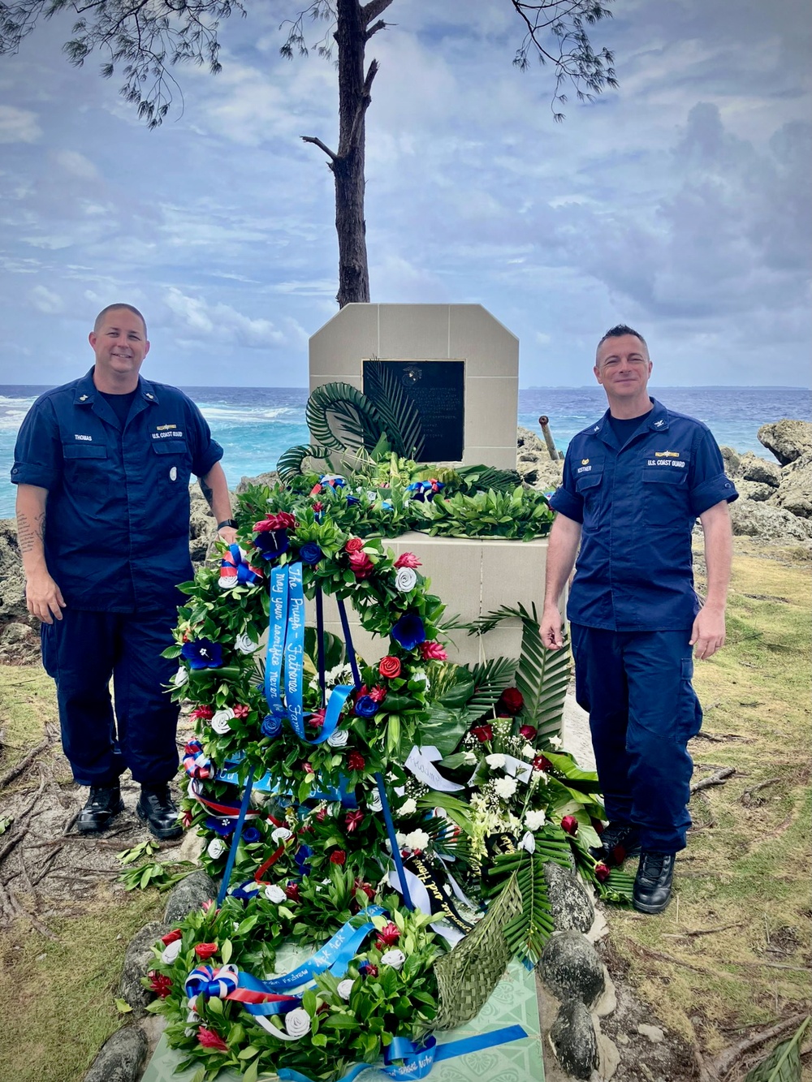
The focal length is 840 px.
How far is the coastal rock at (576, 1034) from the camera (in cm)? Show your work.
Opposite edges: (565, 1001), (583, 1079)
Actual size ≈ 20.3 cm
Size in pixels = √((583 - 565)² + (1079 - 1001)²) = 80 px
Depth = focal length × actual size / size in pixels = 840 × 20.3 / 80 = 213.2 cm
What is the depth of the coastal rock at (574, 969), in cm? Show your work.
Opposite edges: (570, 930), (570, 999)
Actual size ≈ 19.6 cm
Size in pixels = 999 - 930 = 69 px
Depth = focal length × actual size / size in pixels = 840 × 19.6 / 69 = 238.6 cm
